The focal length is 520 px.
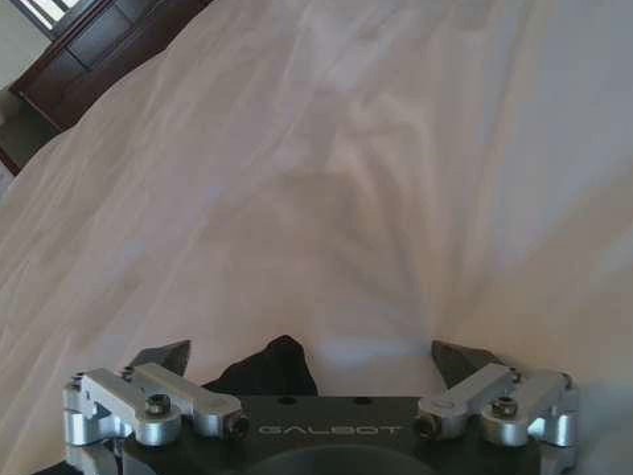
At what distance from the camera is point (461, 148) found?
22.6cm

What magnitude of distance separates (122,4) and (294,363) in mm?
2905

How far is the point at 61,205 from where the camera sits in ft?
2.216

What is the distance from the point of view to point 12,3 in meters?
2.920

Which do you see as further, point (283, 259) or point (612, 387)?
point (283, 259)

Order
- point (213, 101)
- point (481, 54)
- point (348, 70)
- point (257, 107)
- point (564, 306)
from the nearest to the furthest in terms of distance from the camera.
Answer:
point (564, 306)
point (481, 54)
point (348, 70)
point (257, 107)
point (213, 101)

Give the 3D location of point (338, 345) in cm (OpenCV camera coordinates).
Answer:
(0.9, 4.3, 20.5)

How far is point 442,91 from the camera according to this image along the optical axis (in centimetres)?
26.2

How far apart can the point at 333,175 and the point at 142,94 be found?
0.750 metres

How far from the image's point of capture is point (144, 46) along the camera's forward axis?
2737 mm

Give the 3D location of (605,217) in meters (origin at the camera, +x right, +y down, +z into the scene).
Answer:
(0.091, -0.006, 0.167)

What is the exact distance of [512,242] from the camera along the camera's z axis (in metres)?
0.182

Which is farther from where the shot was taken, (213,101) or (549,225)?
(213,101)

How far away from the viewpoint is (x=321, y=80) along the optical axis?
411mm

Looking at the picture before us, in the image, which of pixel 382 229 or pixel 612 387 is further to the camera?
pixel 382 229

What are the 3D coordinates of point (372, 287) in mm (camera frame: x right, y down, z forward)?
(22, 21, 214)

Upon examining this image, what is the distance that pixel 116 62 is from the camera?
108.42 inches

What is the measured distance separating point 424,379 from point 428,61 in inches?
7.69

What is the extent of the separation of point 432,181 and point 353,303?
0.064 m

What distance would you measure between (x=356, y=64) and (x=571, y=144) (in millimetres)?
225

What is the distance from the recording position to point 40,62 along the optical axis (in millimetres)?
2690

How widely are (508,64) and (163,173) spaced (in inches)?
12.92

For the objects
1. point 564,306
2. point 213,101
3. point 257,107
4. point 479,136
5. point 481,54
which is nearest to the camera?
point 564,306
